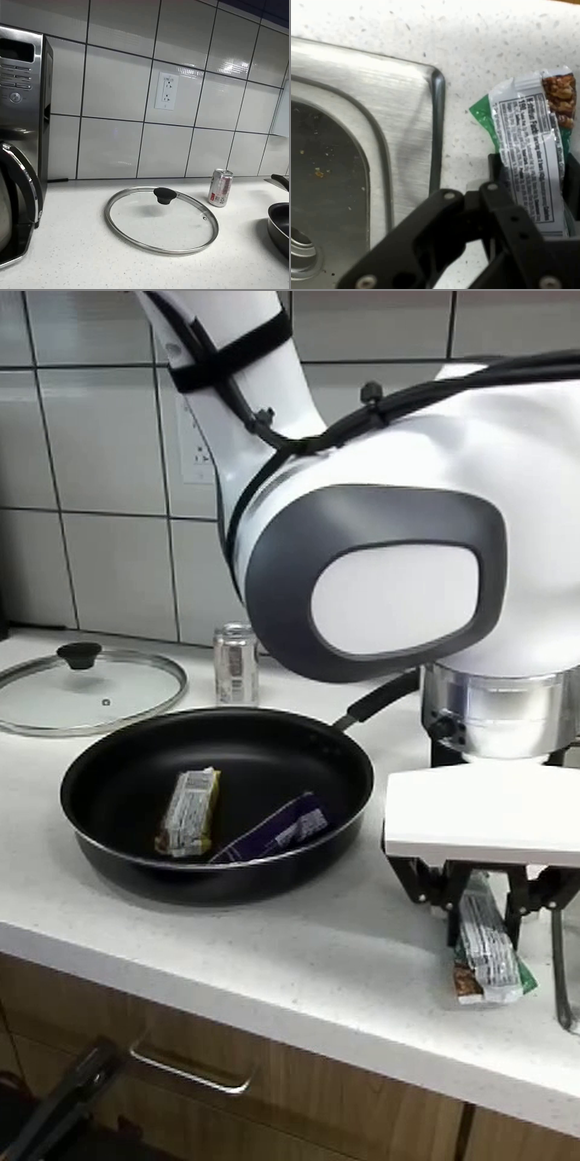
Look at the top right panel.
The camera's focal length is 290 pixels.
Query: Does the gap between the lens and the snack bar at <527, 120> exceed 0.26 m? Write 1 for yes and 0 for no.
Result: 0
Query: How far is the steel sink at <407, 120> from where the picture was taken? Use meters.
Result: Roughly 0.18 m from the viewpoint.
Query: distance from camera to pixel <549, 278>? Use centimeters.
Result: I'd say 7 cm.
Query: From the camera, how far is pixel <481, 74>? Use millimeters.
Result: Pixel <481, 74> sits about 164 mm away.
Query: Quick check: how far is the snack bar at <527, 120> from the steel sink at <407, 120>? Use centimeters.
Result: Somewhere around 7 cm.
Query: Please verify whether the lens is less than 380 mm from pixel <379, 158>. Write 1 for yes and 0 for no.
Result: 1
